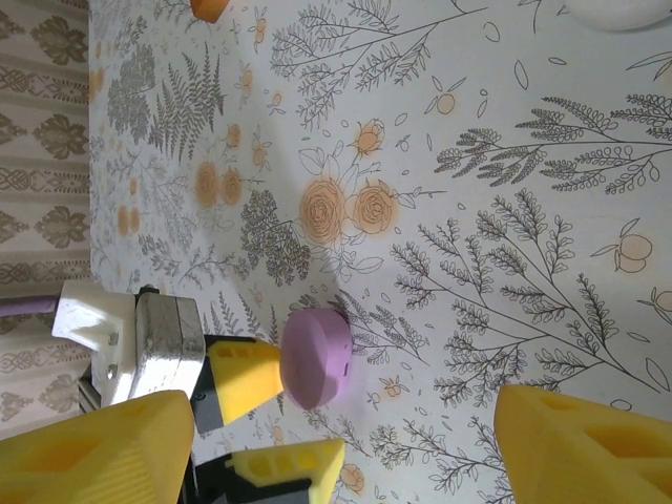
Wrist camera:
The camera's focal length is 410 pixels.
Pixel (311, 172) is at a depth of 26 cm.
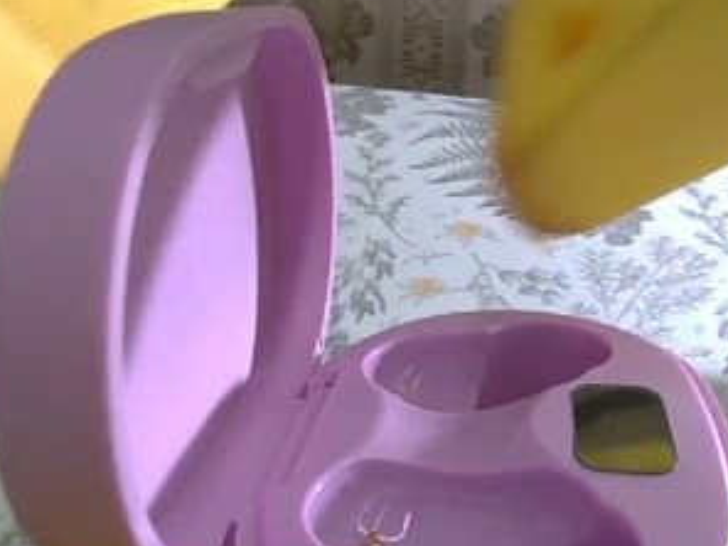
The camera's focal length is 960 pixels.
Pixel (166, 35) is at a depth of 7 cm.
